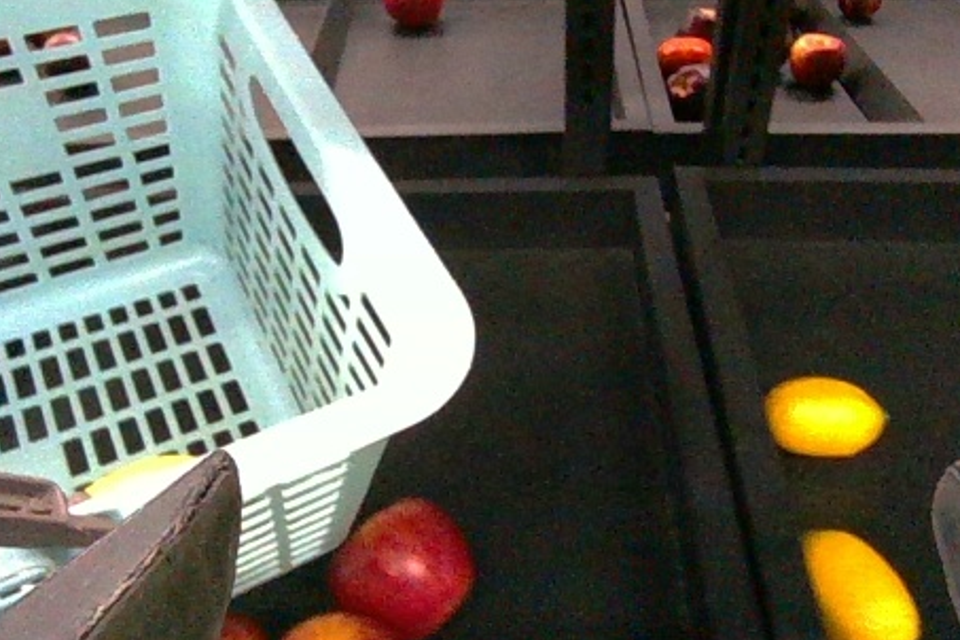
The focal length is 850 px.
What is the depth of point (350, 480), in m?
0.33
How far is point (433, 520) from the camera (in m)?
0.48
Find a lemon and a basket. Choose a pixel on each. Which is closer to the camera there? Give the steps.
Lemon: at (821, 416), depth: about 61.0 cm
Basket: at (90, 282), depth: about 48.6 cm
Comparison: 48.6 < 61.0
Closer: basket
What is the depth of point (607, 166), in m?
0.87
